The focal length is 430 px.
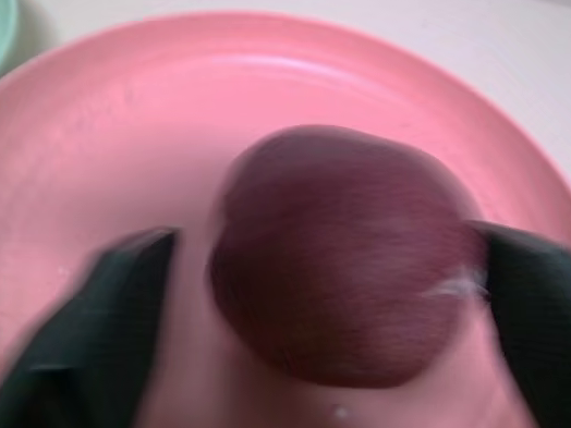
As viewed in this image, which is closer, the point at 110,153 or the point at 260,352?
the point at 260,352

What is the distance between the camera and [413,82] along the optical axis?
0.19m

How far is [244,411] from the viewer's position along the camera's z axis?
0.10 meters

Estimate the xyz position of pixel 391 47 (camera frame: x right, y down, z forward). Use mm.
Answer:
(47, -73, 189)

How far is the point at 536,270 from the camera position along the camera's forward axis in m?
0.07

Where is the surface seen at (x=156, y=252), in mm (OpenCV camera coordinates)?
(-25, 8, 84)

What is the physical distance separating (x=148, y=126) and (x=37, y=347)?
11.6 centimetres

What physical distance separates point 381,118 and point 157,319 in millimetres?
135

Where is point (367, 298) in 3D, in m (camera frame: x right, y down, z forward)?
(0.016, 0.016, 0.083)

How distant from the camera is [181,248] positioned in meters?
0.13

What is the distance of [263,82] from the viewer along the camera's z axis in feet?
0.61

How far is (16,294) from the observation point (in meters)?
0.11

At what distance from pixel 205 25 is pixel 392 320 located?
0.15 meters

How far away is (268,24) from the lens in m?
0.19

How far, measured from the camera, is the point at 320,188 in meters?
0.09

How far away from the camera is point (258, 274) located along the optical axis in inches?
3.52

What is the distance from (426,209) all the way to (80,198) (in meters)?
0.11

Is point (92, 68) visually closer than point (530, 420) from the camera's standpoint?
No

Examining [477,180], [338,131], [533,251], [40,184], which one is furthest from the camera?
[477,180]

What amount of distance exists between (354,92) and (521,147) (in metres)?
0.07

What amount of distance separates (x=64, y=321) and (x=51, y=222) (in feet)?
0.26

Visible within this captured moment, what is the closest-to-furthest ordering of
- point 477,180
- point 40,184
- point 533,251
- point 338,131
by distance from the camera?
1. point 533,251
2. point 338,131
3. point 40,184
4. point 477,180
